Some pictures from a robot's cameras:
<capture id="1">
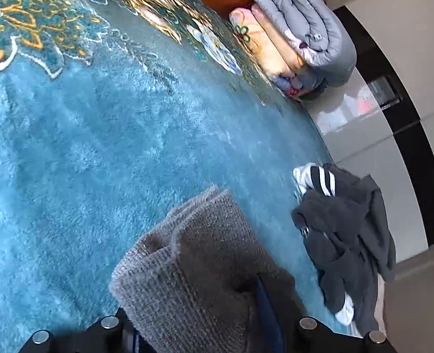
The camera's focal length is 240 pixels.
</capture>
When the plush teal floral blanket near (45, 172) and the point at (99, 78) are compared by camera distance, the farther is the point at (99, 78).
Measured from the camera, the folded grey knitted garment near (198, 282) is 0.081 meters away.
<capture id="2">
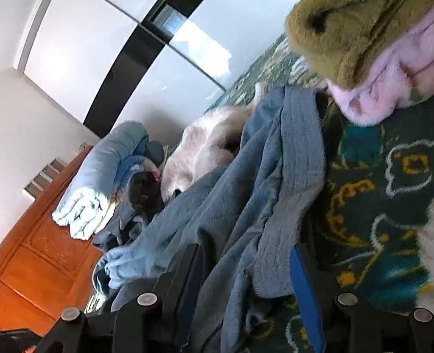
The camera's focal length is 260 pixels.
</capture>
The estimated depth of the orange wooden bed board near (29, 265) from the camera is 1.071 meters.
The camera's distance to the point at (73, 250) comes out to 1.317 meters.
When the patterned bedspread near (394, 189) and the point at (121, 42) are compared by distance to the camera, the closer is the patterned bedspread near (394, 189).
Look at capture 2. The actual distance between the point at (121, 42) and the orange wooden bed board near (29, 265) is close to 1.688 meters.
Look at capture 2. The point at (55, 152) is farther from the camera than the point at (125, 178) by 0.438 meters.
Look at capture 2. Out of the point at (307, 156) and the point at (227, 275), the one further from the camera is the point at (307, 156).
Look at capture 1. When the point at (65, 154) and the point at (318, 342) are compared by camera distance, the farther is the point at (65, 154).
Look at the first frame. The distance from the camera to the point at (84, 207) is 0.102 meters.
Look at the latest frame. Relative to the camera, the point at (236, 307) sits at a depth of 0.154 meters.
